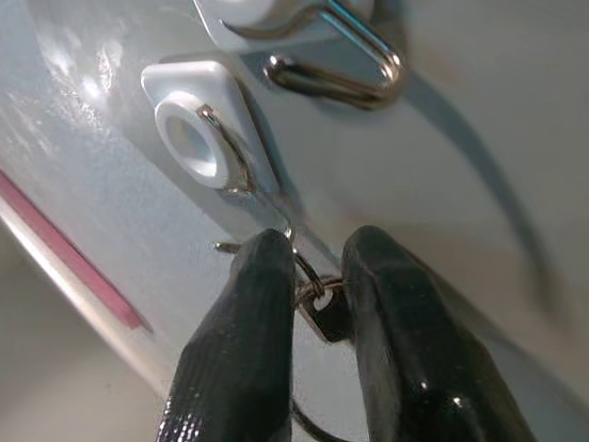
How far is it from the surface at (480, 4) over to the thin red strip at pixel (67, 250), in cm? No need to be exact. 56 cm
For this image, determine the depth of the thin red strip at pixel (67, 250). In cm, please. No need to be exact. 53 cm
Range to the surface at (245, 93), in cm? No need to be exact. 11 cm
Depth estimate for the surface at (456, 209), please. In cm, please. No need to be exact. 9 cm
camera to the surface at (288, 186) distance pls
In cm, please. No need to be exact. 12 cm
